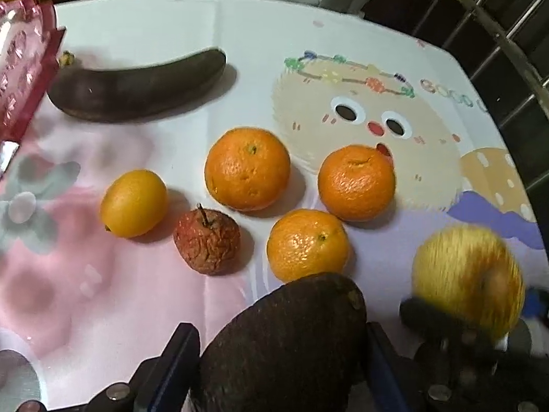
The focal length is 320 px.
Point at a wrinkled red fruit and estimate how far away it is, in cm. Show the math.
Position in the image: (207, 240)
Edge pixels: (174, 229), (239, 252)
Size in pixels = √((239 - 174)² + (252 - 229)²) = 69 px
Physical size ≈ 3.4 cm
Depth = focal length × physical size / size in pixels = 320 × 3.4 / 69 = 15.8 cm
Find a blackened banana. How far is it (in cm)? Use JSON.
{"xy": [138, 87], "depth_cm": 16.8}
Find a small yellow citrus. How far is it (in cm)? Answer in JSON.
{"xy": [134, 203], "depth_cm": 14.1}
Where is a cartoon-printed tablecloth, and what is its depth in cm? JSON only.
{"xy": [78, 291], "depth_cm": 14.4}
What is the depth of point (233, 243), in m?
0.152
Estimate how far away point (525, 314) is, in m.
0.155
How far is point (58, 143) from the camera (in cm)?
16.8
